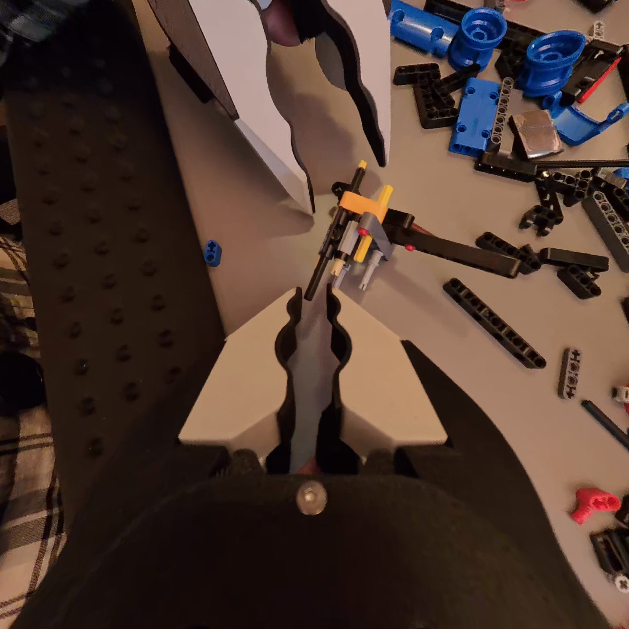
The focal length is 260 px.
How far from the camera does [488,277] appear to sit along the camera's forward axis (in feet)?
0.557

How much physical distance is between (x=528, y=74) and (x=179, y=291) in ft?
0.892

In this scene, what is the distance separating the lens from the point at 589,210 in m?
0.174

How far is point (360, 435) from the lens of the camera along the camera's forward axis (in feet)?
0.229

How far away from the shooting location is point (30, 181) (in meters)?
0.165

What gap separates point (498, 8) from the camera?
18.6cm

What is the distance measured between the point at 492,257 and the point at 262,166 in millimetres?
157

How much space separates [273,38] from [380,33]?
0.068 meters

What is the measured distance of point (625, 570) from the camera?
0.134m

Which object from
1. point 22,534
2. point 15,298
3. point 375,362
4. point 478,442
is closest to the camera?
point 478,442

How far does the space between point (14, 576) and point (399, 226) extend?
257 millimetres

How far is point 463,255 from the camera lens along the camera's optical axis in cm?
13.3

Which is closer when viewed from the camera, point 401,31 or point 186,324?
point 186,324

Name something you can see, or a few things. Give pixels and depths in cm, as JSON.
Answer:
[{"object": "black axle", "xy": [325, 253], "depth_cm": 13.9}]

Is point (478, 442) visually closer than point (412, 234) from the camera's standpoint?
Yes

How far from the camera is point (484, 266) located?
5.09 inches

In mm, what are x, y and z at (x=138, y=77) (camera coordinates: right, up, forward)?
(-124, 167, 185)

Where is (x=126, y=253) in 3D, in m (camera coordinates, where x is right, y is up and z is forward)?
(-0.111, 0.036, 0.155)
